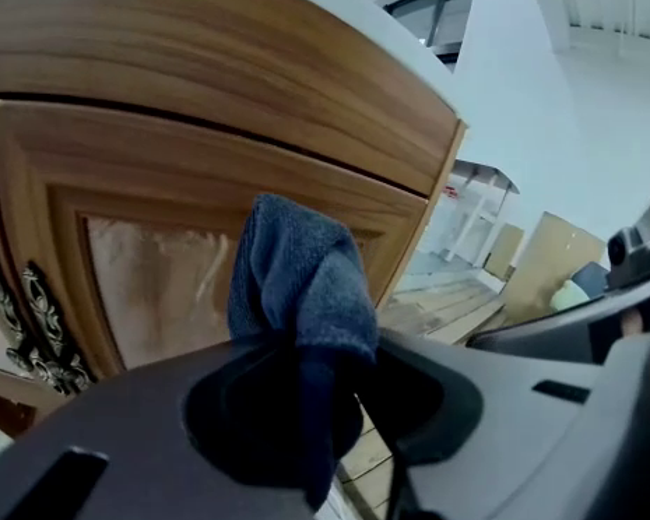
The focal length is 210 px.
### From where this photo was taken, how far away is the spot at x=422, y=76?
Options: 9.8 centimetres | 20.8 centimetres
9.8 centimetres

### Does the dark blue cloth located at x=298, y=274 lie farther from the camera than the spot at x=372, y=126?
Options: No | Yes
No

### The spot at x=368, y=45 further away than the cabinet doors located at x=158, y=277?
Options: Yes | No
No

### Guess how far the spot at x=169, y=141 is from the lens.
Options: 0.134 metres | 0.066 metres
0.066 metres

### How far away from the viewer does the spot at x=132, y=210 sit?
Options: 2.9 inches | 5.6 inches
2.9 inches

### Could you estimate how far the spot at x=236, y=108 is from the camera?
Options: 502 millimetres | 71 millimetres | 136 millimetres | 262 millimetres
71 millimetres

